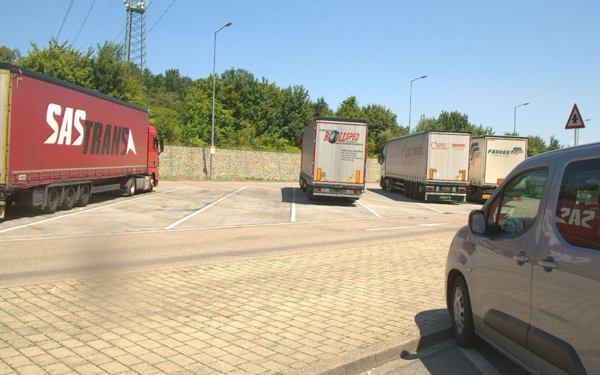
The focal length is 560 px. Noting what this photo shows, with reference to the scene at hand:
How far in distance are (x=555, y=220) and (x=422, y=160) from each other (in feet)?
97.8

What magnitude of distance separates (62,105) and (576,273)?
17362 mm

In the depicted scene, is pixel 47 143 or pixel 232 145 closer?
pixel 47 143

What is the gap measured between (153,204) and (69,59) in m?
25.2

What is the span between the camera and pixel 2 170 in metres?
14.3

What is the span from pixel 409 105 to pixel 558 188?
219ft

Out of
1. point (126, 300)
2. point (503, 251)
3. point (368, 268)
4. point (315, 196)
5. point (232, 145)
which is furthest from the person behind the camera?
point (232, 145)

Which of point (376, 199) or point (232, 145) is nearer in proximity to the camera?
point (376, 199)

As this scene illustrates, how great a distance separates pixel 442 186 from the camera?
106 feet

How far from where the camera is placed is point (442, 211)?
1052 inches

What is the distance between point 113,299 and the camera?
622 cm

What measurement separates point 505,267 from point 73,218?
15.1 m

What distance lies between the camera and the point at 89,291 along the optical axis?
21.3 ft

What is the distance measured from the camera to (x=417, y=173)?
3396 centimetres

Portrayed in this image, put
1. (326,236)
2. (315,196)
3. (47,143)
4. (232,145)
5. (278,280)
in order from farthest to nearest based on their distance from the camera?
(232,145)
(315,196)
(47,143)
(326,236)
(278,280)

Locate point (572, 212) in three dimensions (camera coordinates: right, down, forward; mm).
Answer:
(1706, 151, 3493)

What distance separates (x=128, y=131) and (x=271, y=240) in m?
14.2

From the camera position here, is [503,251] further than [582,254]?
Yes

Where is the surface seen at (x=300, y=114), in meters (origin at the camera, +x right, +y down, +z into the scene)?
(0.01, -7.61, 61.14)

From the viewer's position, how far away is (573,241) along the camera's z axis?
349 centimetres

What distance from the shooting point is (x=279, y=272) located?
319 inches

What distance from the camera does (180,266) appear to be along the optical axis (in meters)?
8.13

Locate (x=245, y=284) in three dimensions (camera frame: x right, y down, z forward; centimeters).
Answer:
(-69, 119, 717)
